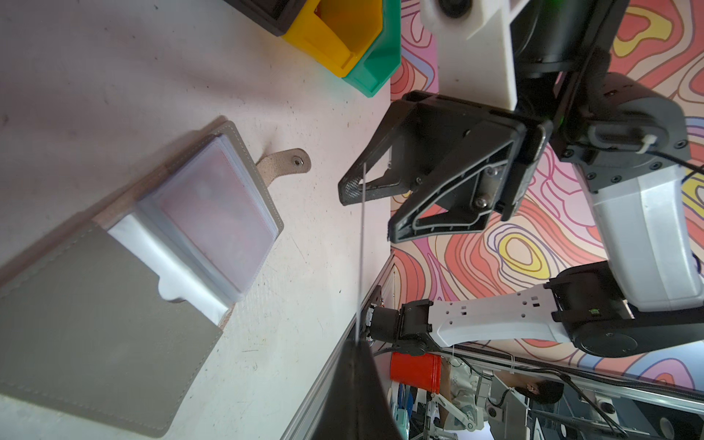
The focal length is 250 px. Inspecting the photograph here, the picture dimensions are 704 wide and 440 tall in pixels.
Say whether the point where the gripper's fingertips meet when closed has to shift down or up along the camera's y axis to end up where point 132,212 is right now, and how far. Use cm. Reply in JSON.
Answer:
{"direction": "up", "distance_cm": 5.3}

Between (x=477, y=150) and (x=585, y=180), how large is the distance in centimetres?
15.7

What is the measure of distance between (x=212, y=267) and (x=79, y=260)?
0.063 metres

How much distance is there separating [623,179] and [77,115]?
0.362 meters

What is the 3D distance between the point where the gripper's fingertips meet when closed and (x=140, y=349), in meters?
0.120

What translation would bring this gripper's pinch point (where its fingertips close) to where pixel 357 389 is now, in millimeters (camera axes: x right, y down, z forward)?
(2, -6, -26)

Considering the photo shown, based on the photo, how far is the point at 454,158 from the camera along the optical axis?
135mm

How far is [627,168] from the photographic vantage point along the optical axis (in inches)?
7.81

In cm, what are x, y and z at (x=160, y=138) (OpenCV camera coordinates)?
(-11.1, -4.2, 14.0)

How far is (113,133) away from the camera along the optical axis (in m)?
0.121

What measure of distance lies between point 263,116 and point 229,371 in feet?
0.660

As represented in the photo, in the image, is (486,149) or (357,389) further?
(486,149)

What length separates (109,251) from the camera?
117mm

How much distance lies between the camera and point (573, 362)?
0.685m

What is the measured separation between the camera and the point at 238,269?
0.601ft

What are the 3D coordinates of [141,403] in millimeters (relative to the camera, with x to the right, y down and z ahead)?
(-113, 93, 131)

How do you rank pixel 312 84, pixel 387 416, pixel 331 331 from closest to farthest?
pixel 387 416, pixel 312 84, pixel 331 331

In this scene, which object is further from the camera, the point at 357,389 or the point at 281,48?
the point at 281,48

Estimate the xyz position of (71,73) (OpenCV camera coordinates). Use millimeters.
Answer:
(-123, -58, 106)

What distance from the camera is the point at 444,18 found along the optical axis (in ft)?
0.407

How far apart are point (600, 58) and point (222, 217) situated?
0.288m

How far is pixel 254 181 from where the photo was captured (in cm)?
20.3

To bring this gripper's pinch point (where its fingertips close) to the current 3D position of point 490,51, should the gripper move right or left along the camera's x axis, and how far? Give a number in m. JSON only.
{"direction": "right", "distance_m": 0.075}

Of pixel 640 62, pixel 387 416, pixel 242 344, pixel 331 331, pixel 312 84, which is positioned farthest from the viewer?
pixel 640 62

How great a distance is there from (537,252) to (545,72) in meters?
0.625

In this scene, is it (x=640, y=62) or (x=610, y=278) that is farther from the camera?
(x=640, y=62)

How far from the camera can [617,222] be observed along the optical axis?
23.1 cm
